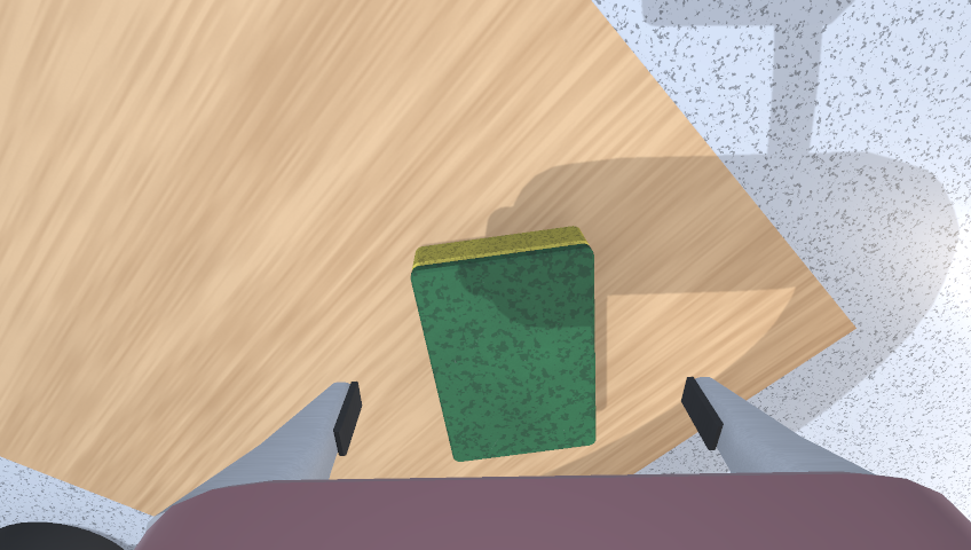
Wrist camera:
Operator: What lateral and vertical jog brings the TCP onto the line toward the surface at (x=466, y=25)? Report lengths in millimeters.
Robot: left by 15; up by 85
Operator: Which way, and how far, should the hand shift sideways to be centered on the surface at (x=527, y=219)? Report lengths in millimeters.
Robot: right by 10
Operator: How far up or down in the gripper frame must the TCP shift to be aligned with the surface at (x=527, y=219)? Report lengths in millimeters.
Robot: up by 12
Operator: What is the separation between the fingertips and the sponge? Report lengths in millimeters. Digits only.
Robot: 78
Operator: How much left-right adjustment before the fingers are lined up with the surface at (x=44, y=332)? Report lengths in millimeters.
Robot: left by 214
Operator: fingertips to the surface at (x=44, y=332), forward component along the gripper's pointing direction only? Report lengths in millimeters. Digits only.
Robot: 87
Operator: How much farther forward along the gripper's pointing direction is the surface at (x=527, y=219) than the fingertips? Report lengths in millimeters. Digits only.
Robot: 94
